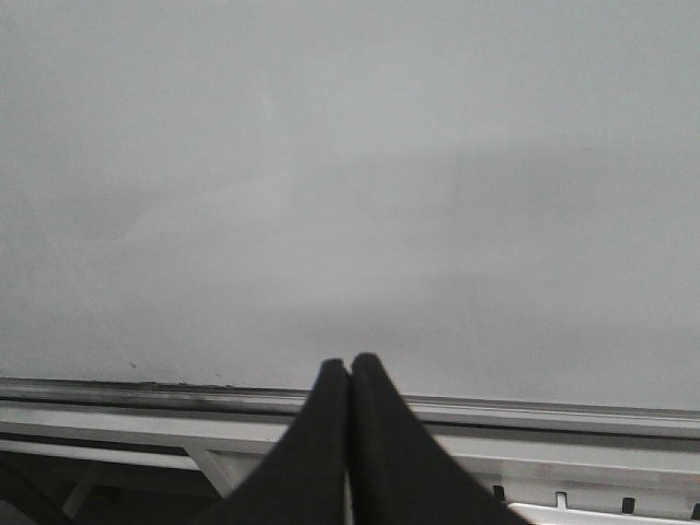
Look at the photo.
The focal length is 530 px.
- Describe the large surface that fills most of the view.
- smooth, pale grey-white surface
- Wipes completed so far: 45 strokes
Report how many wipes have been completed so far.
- 45 strokes
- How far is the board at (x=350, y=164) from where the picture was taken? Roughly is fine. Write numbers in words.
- nine inches
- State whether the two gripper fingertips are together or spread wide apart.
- together
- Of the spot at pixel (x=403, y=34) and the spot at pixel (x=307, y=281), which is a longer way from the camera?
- the spot at pixel (x=307, y=281)
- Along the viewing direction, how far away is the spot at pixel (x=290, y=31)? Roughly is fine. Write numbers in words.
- seven inches
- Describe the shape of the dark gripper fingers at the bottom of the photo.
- tapered, narrowing towards the tips
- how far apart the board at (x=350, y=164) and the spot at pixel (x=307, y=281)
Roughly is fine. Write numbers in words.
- three inches
